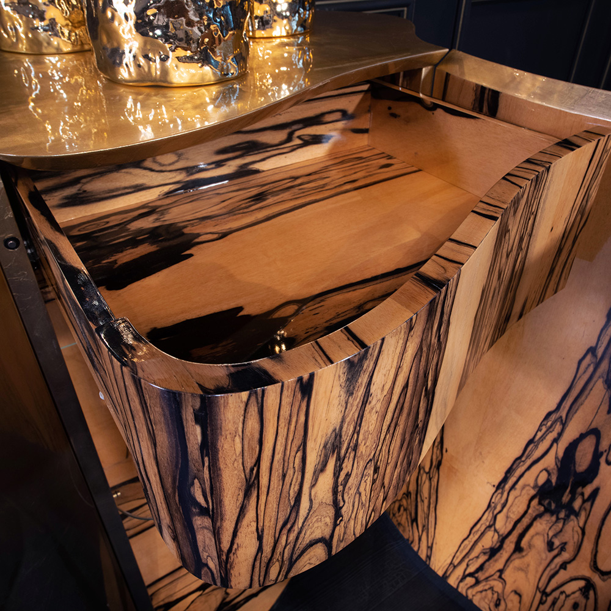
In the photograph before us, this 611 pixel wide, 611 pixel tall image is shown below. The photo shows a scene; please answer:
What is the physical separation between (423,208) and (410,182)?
6 cm

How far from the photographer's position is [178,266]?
0.38 m

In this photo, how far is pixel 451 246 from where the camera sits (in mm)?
279

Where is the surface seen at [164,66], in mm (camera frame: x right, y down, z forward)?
(-96, -163, 333)

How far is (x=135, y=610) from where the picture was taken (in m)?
0.61

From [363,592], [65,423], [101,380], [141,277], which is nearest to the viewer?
[101,380]

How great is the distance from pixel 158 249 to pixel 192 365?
20 centimetres

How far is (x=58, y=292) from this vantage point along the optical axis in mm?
323

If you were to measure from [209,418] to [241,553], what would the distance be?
4.5 inches

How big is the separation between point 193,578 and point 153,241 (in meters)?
0.47

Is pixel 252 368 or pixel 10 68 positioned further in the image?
pixel 10 68

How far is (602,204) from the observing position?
1.48ft

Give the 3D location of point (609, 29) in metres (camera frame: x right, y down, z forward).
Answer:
(1.07, -0.98, 1.72)

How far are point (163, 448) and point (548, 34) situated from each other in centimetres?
190

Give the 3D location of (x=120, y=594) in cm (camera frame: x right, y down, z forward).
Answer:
(-21, 33, 55)

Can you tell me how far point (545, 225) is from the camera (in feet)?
1.27

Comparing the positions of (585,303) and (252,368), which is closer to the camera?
(252,368)

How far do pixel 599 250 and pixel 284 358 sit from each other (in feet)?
1.30

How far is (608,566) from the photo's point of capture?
0.56m

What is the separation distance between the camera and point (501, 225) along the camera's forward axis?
304 millimetres

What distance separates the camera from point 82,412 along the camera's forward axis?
0.45m

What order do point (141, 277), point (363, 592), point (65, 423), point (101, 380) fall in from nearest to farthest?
point (101, 380)
point (141, 277)
point (65, 423)
point (363, 592)

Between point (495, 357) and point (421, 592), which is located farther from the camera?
point (421, 592)
